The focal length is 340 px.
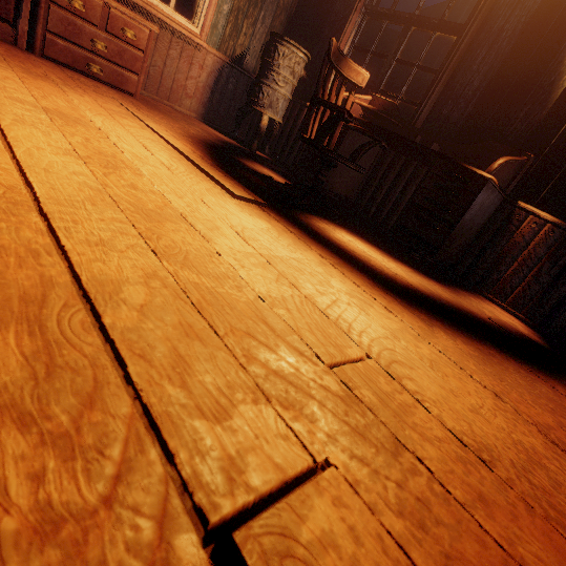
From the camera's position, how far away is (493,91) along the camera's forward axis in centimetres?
321

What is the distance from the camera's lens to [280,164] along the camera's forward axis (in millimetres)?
4978

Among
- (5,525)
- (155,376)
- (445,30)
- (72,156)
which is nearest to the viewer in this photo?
(5,525)

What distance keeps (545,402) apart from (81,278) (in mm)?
1790

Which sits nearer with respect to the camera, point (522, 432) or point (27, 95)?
point (522, 432)

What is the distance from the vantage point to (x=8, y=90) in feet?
5.74

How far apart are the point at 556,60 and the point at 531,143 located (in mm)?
673

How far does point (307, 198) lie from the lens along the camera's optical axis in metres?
2.94

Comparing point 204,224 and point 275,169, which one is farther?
point 275,169

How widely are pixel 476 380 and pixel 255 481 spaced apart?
1095 millimetres

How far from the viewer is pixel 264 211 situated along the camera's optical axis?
6.67 ft

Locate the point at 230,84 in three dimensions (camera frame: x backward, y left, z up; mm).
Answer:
(-4911, 727, 2775)

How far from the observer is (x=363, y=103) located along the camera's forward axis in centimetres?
370

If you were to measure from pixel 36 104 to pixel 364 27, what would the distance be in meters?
3.98

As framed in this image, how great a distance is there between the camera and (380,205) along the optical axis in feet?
12.8

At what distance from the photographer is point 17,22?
2958 millimetres

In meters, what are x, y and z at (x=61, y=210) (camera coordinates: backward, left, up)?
(-0.96, 0.61, 0.20)

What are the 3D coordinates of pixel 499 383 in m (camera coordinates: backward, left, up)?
(-1.34, -0.90, -0.42)

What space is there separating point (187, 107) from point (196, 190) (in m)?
3.63

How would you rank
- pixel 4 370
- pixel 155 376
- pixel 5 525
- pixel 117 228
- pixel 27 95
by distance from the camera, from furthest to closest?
pixel 27 95, pixel 117 228, pixel 155 376, pixel 4 370, pixel 5 525

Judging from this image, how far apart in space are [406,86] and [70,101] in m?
3.31

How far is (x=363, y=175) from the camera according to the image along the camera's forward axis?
13.1ft

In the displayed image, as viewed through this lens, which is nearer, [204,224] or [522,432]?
[522,432]
